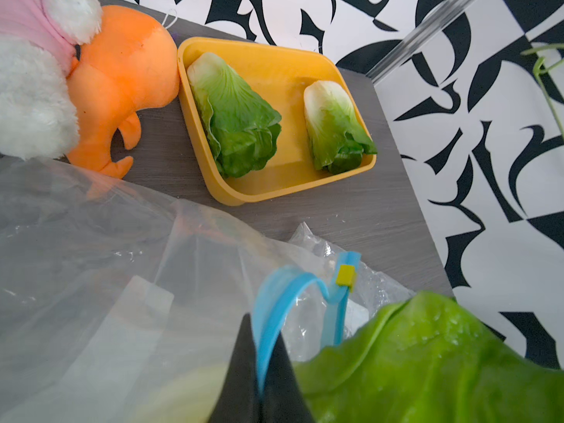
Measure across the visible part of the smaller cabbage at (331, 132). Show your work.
Actual size ~ 16.5 cm
Opposite edges: (308, 87), (351, 169)
Size in the image = sqrt((351 - 308)**2 + (169 - 87)**2) = 93 px
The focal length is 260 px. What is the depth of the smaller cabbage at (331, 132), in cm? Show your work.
Depth = focal length * actual size / size in the image = 260 * 16.5 / 93 = 46.1 cm
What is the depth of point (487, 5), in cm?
56.4
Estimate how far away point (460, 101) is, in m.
0.615
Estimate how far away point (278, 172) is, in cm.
44.4
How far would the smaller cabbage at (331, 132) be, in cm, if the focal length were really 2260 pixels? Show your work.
Depth = focal length * actual size / size in the image = 2260 * 16.5 / 93 = 401.0 cm
